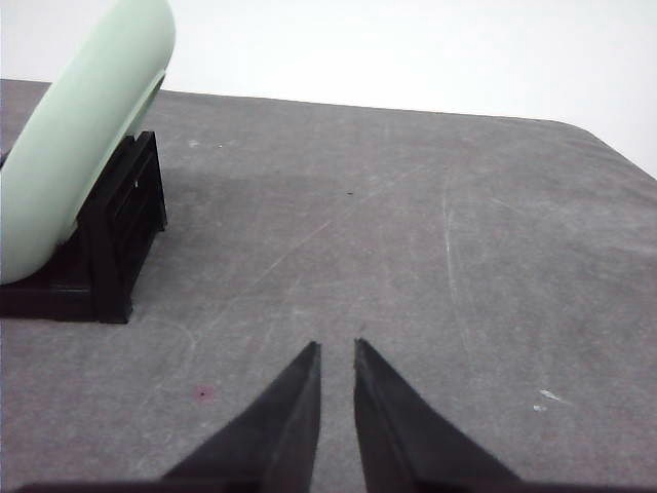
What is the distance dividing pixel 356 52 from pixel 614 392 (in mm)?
533

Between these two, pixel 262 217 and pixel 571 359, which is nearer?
pixel 571 359

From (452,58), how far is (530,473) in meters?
0.569

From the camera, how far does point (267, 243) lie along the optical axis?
0.372 meters

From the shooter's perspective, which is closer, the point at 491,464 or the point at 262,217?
the point at 491,464

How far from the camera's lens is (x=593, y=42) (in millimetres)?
638

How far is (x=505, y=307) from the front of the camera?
332 mm

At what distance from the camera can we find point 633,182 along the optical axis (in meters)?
0.553

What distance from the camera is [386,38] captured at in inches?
25.14

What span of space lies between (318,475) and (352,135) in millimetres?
456

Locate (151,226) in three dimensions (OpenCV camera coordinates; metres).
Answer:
(-0.138, -0.014, 0.346)

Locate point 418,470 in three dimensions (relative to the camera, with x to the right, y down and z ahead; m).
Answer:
(0.012, 0.033, 0.068)

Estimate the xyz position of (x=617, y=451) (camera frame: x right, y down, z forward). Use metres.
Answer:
(0.146, 0.107, 0.242)

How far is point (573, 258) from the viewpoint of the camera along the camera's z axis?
1.298 feet

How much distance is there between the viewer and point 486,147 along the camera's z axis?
0.606 meters

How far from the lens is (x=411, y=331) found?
11.91 inches

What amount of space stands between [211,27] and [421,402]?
65.6 cm

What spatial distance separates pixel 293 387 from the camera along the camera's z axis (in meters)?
0.096

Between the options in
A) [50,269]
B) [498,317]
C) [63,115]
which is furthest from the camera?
[498,317]

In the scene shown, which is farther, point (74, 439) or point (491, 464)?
point (74, 439)

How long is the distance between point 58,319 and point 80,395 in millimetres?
64

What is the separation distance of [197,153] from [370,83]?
0.291 meters

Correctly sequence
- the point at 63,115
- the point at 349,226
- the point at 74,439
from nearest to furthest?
the point at 63,115 < the point at 74,439 < the point at 349,226
